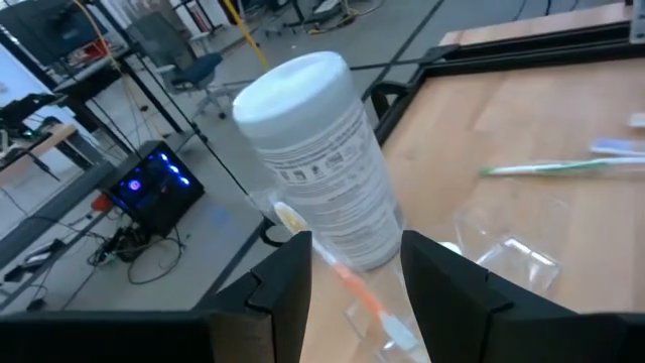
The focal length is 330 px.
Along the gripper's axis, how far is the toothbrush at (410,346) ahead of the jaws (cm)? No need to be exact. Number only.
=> 12
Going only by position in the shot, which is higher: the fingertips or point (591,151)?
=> point (591,151)
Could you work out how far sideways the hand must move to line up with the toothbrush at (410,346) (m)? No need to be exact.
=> 0.06 to the right
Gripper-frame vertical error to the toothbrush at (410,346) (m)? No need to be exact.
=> 0.17 down
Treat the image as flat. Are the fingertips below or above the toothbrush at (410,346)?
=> above
